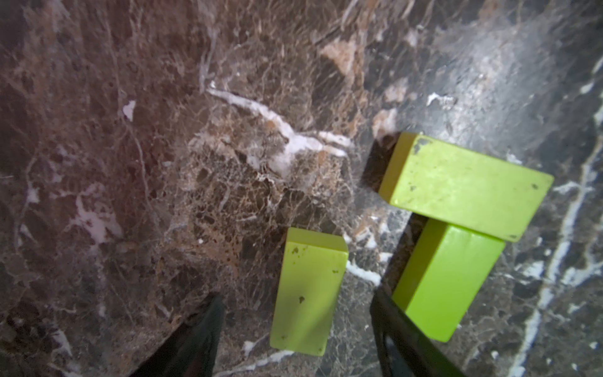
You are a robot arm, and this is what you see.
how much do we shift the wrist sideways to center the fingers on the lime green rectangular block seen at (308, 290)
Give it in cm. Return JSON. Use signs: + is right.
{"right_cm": 0.6}
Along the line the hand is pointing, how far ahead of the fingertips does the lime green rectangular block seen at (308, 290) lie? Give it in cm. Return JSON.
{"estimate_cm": 0.8}
